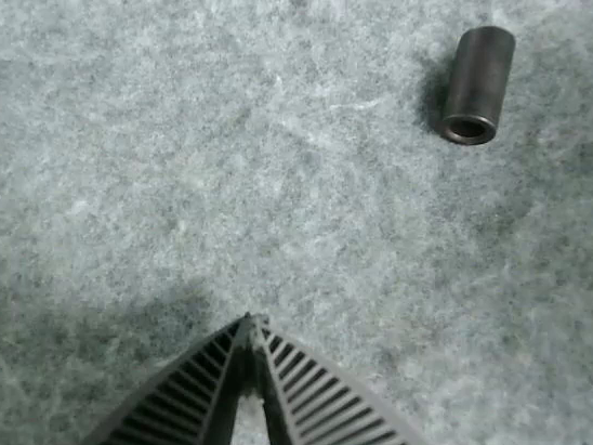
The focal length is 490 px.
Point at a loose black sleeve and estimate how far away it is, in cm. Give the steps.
Location: (476, 86)
Edges: (463, 144), (491, 26)
Apparent size = √((491 − 463)² + (144 − 26)²) = 121 px
Physical size ≈ 3.7 cm
Distance = focal length × physical size ÷ apparent size = 490 × 3.7 ÷ 121 = 15.0 cm
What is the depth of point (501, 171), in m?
0.159
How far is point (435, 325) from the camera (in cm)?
14.9
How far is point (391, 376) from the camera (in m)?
0.146
